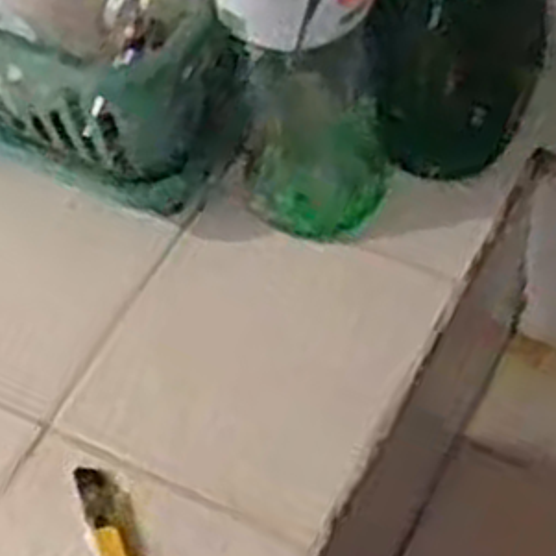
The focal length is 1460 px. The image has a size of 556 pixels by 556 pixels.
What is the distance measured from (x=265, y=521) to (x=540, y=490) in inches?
11.57

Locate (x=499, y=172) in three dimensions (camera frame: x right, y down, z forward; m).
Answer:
(0.151, -0.071, 0.988)

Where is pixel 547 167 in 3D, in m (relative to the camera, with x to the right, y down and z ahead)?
(0.182, -0.075, 0.979)

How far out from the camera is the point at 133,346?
34.71 inches

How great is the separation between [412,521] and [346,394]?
0.651 ft

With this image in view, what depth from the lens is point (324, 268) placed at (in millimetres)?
907

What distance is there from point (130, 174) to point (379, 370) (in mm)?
195

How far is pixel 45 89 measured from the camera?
0.86m

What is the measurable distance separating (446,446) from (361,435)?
0.709 ft

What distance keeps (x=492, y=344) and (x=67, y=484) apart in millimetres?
390

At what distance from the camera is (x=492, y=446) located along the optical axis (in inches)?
42.00

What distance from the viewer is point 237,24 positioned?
79.3cm

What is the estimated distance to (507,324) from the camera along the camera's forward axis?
1132mm

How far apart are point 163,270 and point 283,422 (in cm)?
12.3

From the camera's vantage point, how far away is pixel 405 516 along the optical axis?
40.76 inches

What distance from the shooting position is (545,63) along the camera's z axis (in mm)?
929

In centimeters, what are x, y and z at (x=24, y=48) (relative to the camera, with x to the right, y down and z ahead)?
(-14.4, -13.0, 83.7)

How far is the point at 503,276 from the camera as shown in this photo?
1126 mm
